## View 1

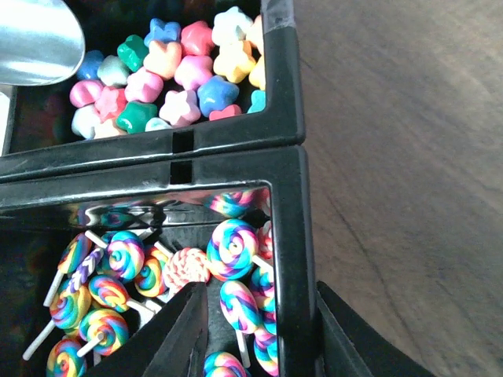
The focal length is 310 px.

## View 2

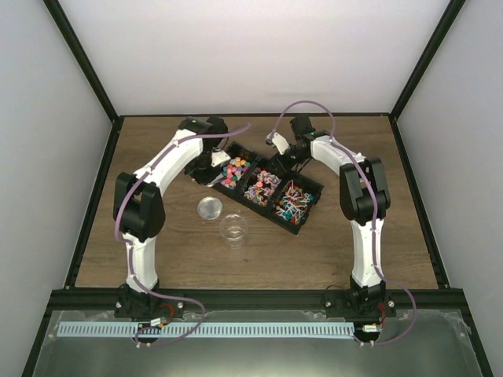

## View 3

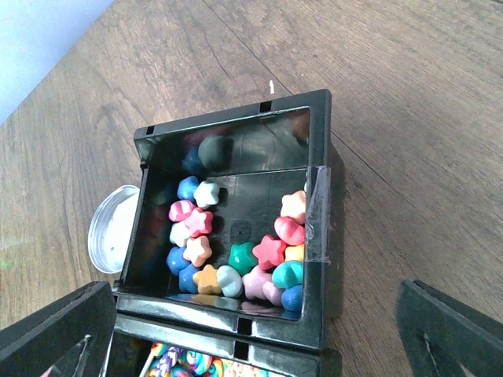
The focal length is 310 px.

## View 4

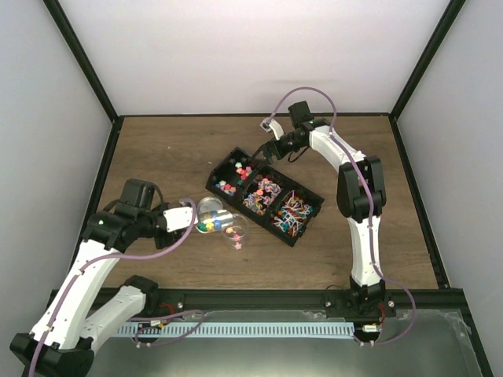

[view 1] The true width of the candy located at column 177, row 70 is 0.02 meters.
